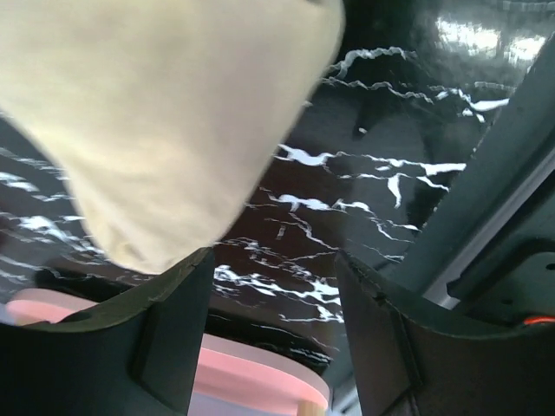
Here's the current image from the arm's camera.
So is the tan cloth at (164, 129) left of the fingers, or right of them?
left
